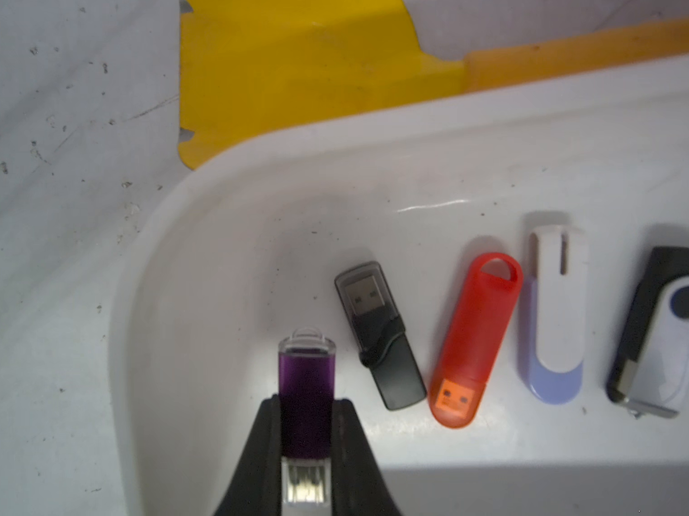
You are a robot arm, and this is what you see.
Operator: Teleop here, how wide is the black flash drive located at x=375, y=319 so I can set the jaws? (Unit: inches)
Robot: 0.7 in
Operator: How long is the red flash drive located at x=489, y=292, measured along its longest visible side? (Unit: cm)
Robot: 6.5 cm
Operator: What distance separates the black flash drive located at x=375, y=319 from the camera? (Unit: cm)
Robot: 11.8 cm
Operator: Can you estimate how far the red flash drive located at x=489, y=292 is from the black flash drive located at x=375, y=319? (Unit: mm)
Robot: 42 mm
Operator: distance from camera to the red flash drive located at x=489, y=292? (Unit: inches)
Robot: 4.4 in
